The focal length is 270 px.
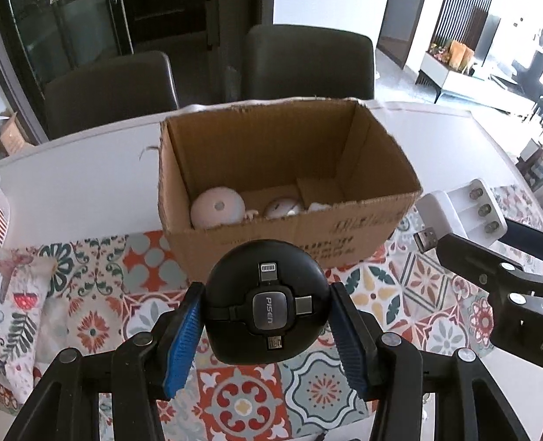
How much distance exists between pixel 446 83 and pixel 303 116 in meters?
2.426

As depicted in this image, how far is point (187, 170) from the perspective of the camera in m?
0.324

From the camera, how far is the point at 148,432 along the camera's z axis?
3.8cm

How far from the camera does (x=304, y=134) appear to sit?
0.319 m

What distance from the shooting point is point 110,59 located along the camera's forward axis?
46.1 centimetres

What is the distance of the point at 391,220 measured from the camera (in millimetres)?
249

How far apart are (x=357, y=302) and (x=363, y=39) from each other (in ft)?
2.271

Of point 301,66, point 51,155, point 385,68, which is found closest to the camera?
point 51,155

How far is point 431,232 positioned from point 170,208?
197 millimetres

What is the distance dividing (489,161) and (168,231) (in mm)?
716

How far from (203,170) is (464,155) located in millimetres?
571

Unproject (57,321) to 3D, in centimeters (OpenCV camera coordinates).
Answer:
(-29.7, 14.1, 26.6)

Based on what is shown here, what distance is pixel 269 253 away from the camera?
103mm

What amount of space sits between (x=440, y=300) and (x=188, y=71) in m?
2.378

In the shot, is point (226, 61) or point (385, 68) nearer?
point (226, 61)

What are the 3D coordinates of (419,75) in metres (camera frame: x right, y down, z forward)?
(1.512, -1.474, 2.151)

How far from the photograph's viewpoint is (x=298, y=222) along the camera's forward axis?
0.679ft

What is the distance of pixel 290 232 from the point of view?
0.712 feet

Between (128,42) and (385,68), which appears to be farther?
(385,68)

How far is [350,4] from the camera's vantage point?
0.976 meters

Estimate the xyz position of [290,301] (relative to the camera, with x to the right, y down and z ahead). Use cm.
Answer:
(0.7, 3.0, 9.8)

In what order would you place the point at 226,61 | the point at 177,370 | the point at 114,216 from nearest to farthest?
the point at 177,370, the point at 114,216, the point at 226,61

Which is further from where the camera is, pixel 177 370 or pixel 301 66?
pixel 301 66
